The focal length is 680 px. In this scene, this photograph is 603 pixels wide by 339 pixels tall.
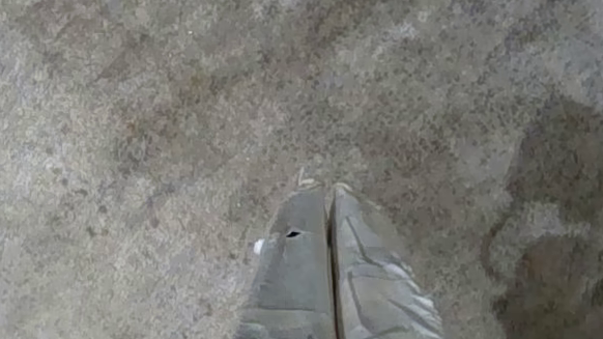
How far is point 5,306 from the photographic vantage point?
1.733 feet

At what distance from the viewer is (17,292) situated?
52.8cm

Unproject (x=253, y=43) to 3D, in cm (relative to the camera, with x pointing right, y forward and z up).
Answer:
(-3.8, 52.4, 9.5)

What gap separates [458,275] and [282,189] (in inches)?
6.13

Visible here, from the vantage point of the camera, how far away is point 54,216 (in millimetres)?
526

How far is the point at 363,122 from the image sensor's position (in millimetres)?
528

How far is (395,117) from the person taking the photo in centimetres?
52.9

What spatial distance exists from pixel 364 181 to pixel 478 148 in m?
0.091

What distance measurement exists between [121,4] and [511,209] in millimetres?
340

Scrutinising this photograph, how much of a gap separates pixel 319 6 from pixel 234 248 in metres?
0.196

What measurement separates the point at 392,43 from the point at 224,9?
13.0cm

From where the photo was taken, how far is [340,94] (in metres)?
0.527

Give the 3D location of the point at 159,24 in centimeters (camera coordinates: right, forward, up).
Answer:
(-11.0, 52.2, 11.0)

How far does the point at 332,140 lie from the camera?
52.8cm

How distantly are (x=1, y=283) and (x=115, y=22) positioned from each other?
0.229 metres

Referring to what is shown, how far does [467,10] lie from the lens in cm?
52.7

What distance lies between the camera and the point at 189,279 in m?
0.530

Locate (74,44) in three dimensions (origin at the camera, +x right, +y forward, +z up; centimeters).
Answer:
(-17.7, 52.1, 9.6)
